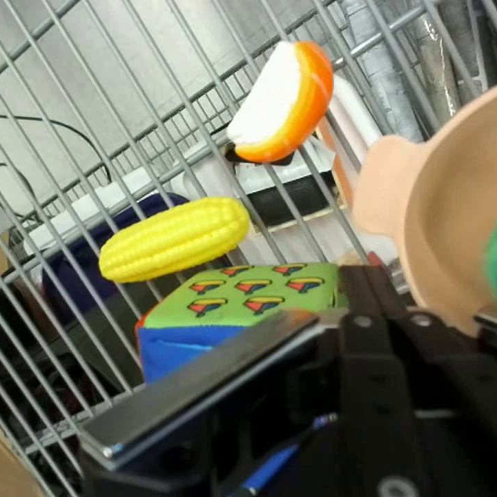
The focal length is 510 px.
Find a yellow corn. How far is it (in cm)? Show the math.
Location: (191, 233)
Opposite edges: (164, 212), (183, 269)
Size in pixels = √((183 − 164)² + (269 − 212)²) = 60 px
Real size ≈ 3.0 cm
Depth = focal length × real size / size in pixels = 510 × 3.0 / 60 = 25.5 cm
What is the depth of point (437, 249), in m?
0.209
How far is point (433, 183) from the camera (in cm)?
19.3
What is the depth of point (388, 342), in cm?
10.9
